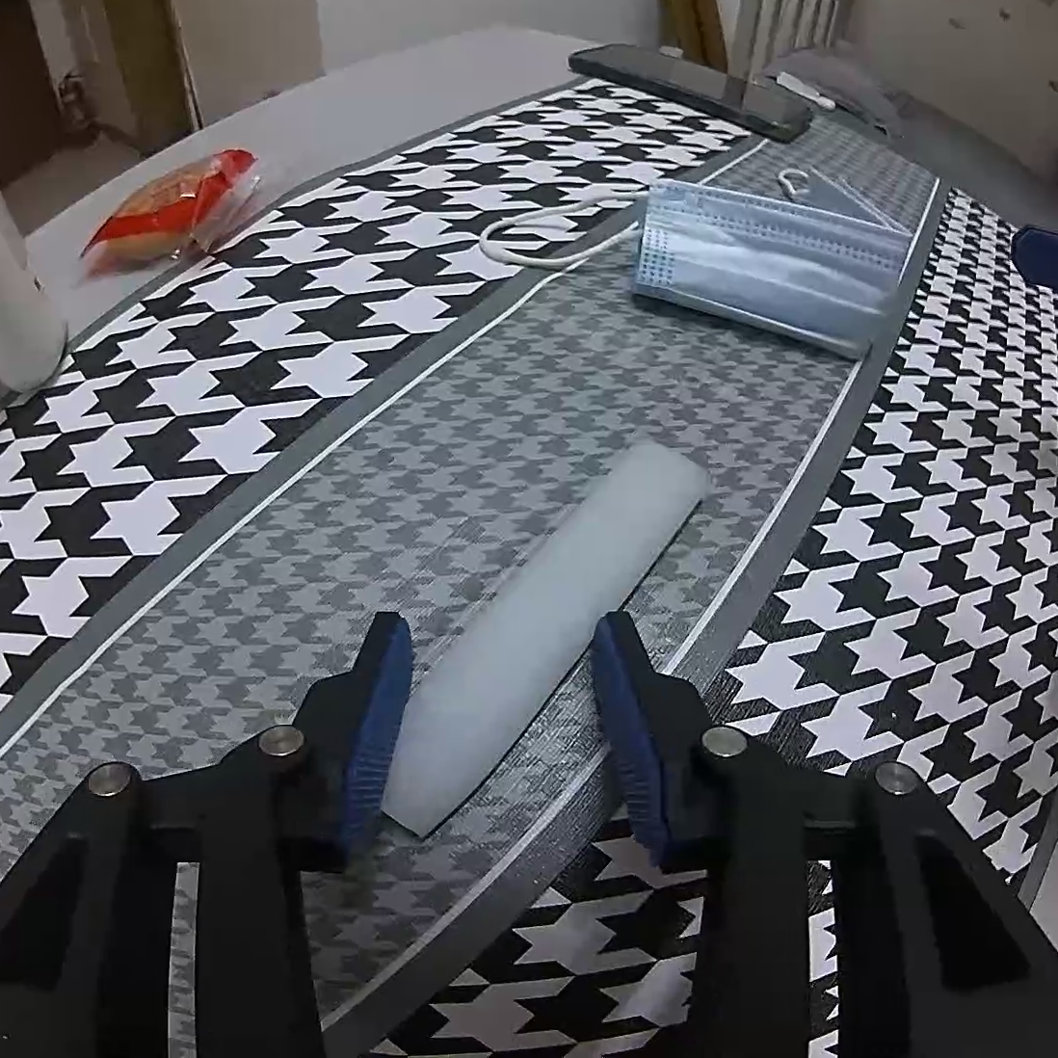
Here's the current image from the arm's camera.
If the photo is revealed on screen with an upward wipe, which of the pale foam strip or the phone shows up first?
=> the pale foam strip
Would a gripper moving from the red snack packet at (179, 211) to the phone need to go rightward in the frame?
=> yes
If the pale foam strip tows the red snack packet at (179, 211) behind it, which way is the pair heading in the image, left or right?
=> right
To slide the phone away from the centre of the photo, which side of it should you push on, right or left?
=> left
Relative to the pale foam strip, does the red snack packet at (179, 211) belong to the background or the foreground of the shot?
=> the background
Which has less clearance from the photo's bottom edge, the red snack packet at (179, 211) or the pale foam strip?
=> the pale foam strip
